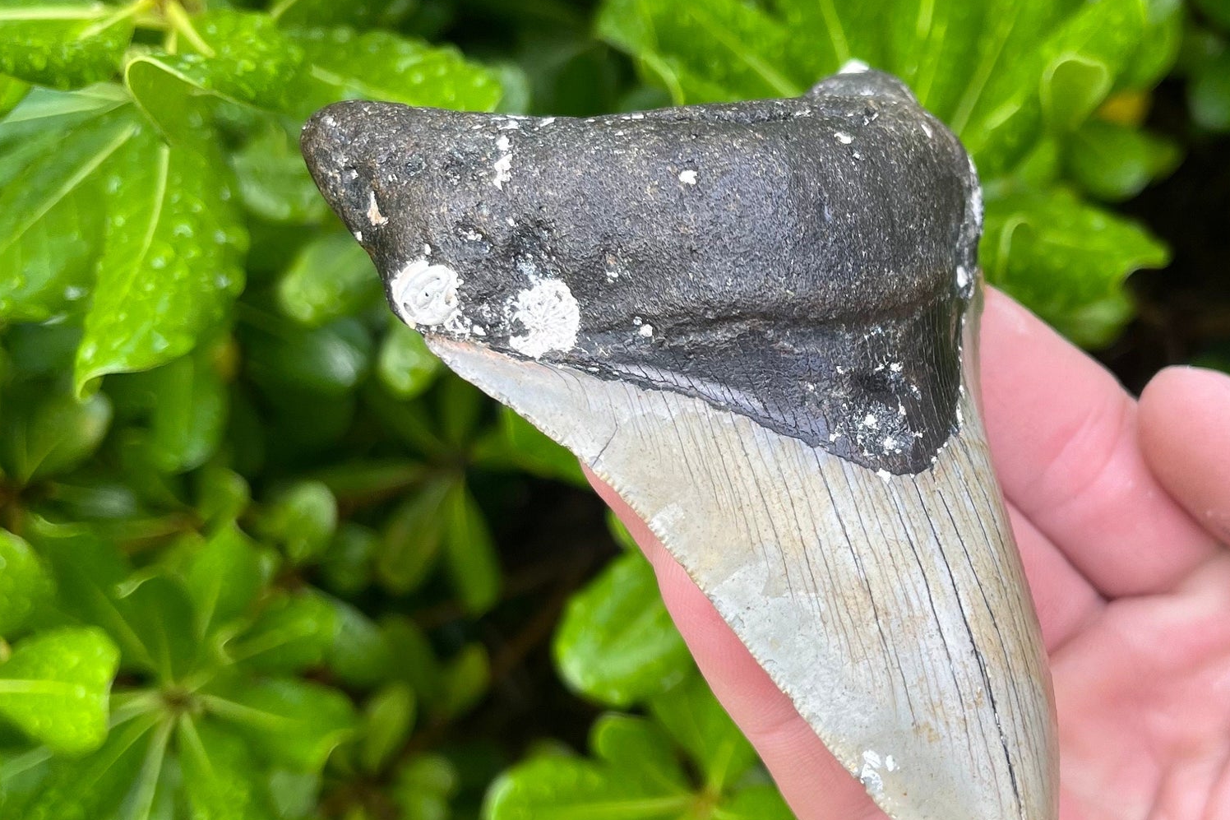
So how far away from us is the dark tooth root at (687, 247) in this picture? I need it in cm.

23.2 centimetres

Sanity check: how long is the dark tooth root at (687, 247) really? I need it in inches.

3.3 inches

